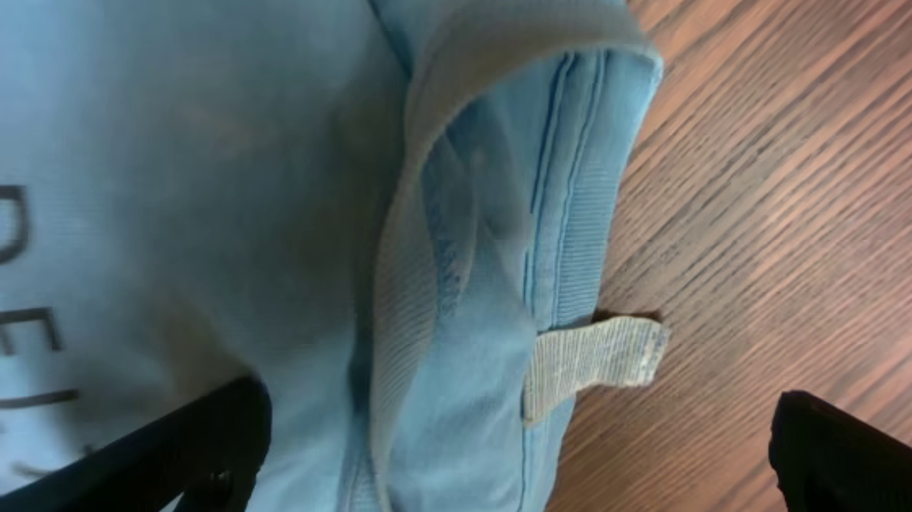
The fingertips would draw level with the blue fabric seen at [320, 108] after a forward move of 3.6 cm.
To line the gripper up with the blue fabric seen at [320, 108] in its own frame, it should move 4.0 cm left and 4.5 cm up.
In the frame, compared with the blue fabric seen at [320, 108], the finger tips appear lower.
